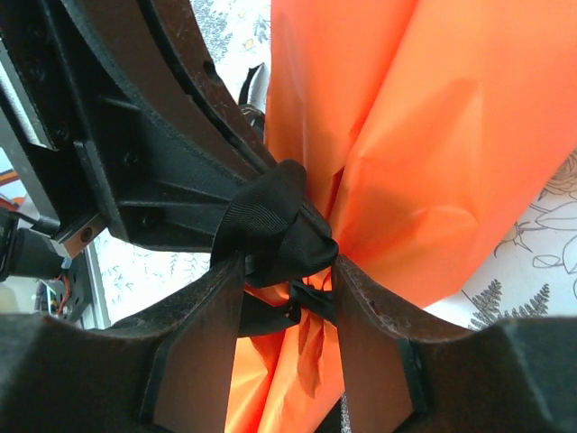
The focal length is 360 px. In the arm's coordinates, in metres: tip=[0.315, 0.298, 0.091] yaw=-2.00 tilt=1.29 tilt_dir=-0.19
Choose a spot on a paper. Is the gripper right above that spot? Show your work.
Paper: at (433, 135)
Going straight down, the gripper lands at: (286, 260)
Offset right in the picture ~ 0.064 m
Offset up in the picture ~ 0.038 m
Picture right, in the arm's axes = (cos(yaw), sin(yaw)) = (cos(-2.00), sin(-2.00)) = (-0.416, -0.909)
Picture up, in the arm's axes = (-sin(yaw), cos(yaw)) = (0.909, -0.416)
Move = offset right * picture right + offset up * picture up = 0.064 * (-0.416, -0.909) + 0.038 * (0.909, -0.416) = (0.008, -0.074) m
Target = tip + move = (0.315, 0.298) + (0.008, -0.074) = (0.323, 0.224) m
Distance to move = sqrt(0.008**2 + (-0.074)**2) = 0.074 m
Lined up (within 0.02 m)? 0.074 >= 0.02, so no
